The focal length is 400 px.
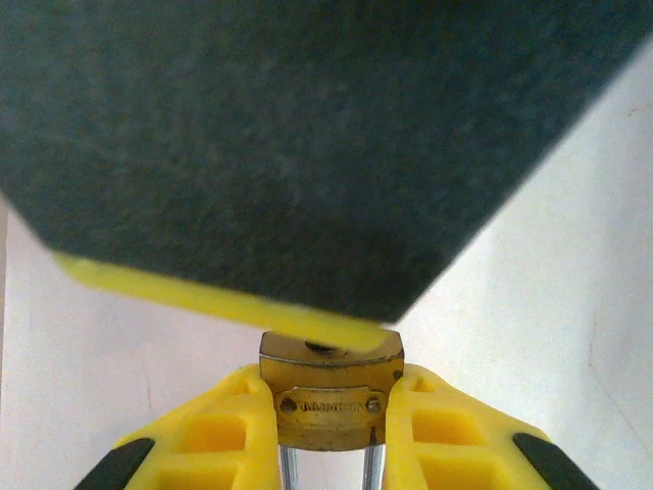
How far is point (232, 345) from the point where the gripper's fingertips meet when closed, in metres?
0.18

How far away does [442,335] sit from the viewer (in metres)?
0.18

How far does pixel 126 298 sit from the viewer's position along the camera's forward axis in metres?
0.32

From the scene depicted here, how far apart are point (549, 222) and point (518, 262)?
20 millimetres

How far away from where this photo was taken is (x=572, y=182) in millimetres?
154

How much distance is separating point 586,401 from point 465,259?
0.07 meters

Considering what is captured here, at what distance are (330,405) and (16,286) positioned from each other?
49.9cm

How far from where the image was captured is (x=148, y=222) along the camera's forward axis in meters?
0.04

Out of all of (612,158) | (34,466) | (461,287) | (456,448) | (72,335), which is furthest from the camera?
(34,466)

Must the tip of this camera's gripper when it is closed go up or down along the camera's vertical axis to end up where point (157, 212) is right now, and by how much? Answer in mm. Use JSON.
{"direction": "up", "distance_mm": 38}

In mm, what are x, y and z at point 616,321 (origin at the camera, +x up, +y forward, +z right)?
(-28, 147, 107)

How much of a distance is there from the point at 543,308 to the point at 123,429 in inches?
13.02

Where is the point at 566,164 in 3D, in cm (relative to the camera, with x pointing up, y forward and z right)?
(3.1, 15.5, 9.3)

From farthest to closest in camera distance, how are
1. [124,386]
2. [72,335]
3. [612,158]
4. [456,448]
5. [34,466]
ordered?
[34,466], [72,335], [124,386], [612,158], [456,448]

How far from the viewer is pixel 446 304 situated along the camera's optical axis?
18.2cm

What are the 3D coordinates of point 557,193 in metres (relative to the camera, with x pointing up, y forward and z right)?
(0.020, 0.157, 0.091)

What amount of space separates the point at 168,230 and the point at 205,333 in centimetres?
25.4

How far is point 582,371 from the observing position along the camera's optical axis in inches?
6.05

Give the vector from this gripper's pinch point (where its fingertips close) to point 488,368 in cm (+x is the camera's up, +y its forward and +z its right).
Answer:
(-1.9, 7.9, 6.8)

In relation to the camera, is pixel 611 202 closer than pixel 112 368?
Yes

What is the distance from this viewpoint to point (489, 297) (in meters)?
0.17

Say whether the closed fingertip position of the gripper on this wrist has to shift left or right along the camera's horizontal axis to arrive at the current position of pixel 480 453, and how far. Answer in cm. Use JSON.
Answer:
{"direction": "right", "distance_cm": 2.1}

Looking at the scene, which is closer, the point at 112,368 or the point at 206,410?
the point at 206,410

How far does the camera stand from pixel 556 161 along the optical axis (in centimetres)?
15.7

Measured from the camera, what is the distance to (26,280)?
1.399ft

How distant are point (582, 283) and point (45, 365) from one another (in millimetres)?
474

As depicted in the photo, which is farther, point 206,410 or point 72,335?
point 72,335
